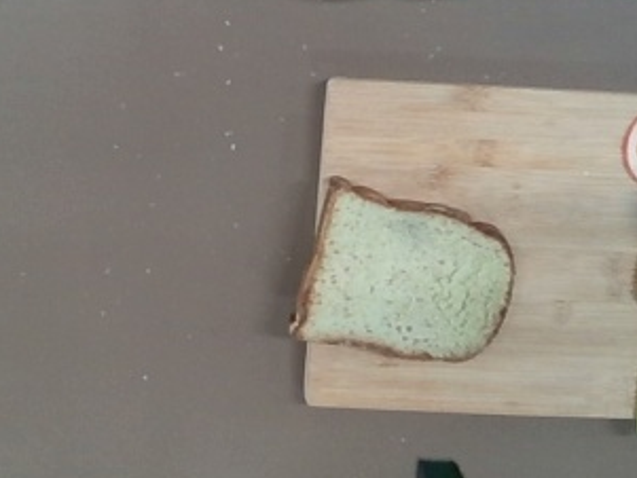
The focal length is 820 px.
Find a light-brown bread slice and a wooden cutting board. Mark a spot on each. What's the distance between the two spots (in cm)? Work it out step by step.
Light-brown bread slice: pixel (407, 278), depth ≈ 55.9 cm
Wooden cutting board: pixel (519, 157), depth ≈ 56.1 cm
Offset across the image ≈ 11.3 cm
Depth offset = 56.1 − 55.9 = 0.2 cm
Straight-line distance = √(offset across the image² + depth offset²) = √(11.3² + 0.2²) = 11.3 cm
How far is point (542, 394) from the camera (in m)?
0.60
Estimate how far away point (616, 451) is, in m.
0.62
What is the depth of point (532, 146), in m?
0.56
